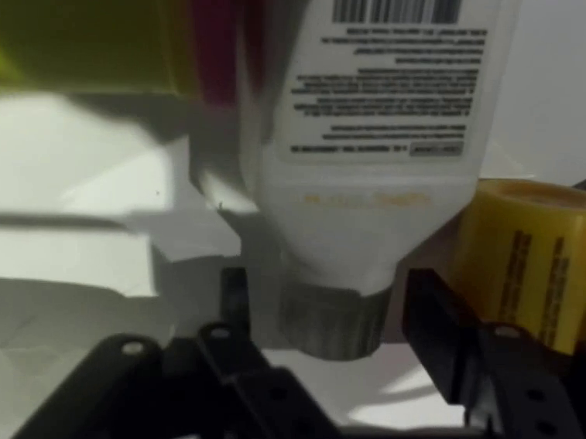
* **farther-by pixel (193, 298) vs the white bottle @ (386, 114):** 7.0 cm
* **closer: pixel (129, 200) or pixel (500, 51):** pixel (500, 51)
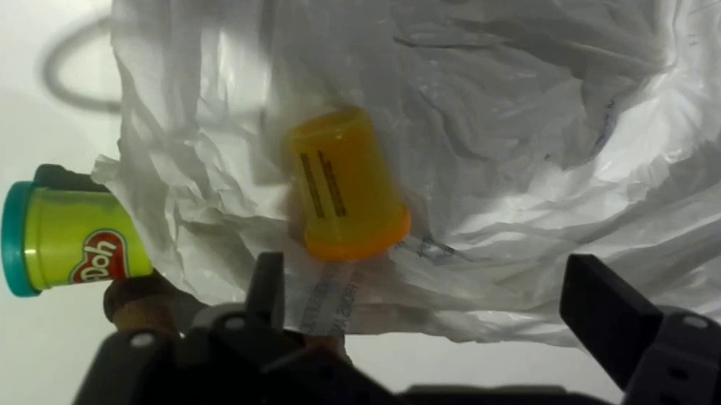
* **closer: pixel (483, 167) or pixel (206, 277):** pixel (206, 277)
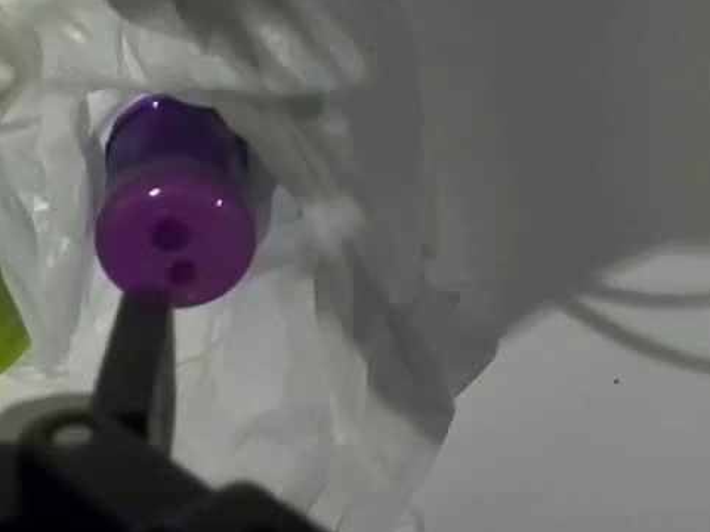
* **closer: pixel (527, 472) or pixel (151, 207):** pixel (151, 207)
